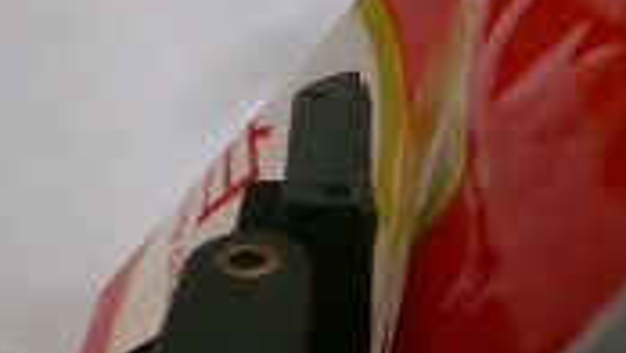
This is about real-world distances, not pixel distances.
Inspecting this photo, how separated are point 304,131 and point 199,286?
0.029 meters

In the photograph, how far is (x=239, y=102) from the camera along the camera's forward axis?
296mm

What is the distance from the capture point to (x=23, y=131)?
244mm

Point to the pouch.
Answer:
(577, 109)

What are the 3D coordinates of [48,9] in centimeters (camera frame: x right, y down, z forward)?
(-9.1, -5.8, 26.9)

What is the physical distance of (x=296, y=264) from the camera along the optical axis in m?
0.076

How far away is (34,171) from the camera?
0.241m

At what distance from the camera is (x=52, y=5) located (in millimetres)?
270

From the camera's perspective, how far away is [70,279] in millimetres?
231

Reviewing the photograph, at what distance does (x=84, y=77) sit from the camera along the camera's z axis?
0.868 feet

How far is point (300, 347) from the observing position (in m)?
0.065

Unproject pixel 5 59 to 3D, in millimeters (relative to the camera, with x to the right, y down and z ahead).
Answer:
(-99, -38, 252)
